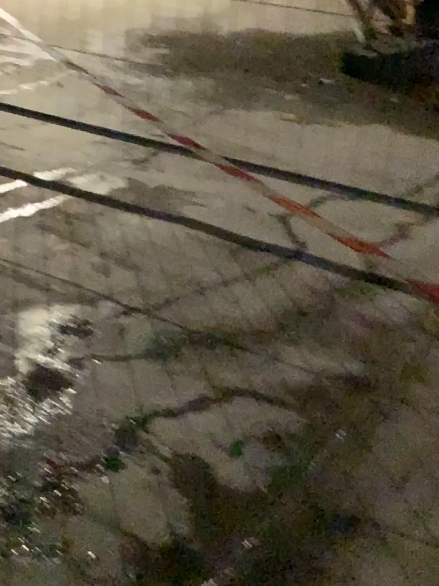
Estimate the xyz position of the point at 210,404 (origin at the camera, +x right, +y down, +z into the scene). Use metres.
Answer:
(-0.02, 0.28, 2.53)

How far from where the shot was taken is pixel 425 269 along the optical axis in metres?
3.38

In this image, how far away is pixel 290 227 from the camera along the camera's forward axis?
141 inches

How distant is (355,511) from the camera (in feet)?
7.23

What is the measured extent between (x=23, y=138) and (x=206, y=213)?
1009 millimetres

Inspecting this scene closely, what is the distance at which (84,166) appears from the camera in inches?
154

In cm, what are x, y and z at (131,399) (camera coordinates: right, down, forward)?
(-22, 26, 251)

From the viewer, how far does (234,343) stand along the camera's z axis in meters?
2.81

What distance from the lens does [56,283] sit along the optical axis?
3.04 meters

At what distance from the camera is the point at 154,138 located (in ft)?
13.9

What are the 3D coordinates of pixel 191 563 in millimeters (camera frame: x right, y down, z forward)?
(-57, 528, 2021)

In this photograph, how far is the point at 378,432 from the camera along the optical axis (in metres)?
2.48

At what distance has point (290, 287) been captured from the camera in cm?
316
